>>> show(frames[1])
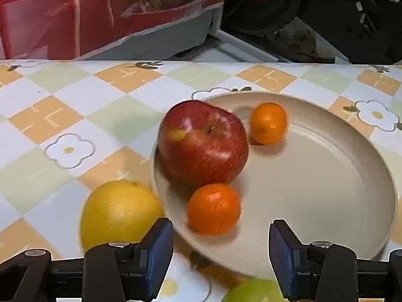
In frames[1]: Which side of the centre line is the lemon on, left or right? Left
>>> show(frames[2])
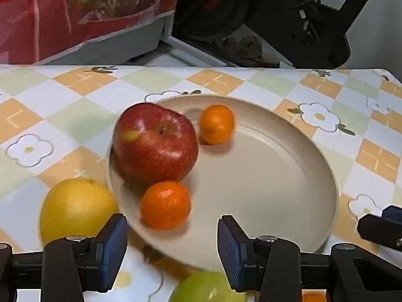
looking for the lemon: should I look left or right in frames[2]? Left
